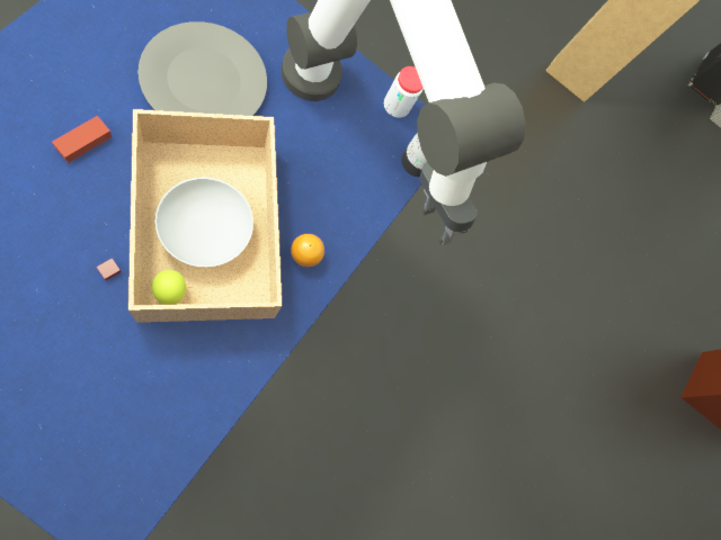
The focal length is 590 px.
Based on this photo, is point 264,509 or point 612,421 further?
point 612,421

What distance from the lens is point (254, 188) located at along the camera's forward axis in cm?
123.8

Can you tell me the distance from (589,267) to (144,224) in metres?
1.944

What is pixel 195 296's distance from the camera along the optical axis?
1.150 m

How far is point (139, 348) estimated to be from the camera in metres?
1.103

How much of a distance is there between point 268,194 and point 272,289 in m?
0.198

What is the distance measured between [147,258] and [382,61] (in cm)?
170.8

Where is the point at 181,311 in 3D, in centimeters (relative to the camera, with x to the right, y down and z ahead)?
(-31.6, 7.3, 104.3)

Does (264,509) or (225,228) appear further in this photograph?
(264,509)

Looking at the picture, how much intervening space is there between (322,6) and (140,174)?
18.40 inches

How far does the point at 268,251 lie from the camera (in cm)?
120.8

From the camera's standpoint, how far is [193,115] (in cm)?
112.2

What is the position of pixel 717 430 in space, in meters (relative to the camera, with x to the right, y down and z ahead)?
(1.482, 0.667, 2.451)

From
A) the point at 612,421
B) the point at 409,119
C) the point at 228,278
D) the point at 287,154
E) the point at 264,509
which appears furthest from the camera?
the point at 612,421

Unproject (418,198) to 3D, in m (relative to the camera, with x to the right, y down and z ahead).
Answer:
(0.235, -0.290, 2.393)

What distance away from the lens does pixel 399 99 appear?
1.301 m

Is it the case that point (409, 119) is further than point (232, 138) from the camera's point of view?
Yes

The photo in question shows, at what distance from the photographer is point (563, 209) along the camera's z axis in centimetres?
255.3

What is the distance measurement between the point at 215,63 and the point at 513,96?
2.447ft

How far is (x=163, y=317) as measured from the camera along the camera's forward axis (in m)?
1.090

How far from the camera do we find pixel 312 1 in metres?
2.517

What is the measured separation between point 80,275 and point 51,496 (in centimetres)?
39.2

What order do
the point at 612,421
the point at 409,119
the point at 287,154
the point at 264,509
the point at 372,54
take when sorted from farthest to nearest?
the point at 372,54 → the point at 612,421 → the point at 264,509 → the point at 409,119 → the point at 287,154
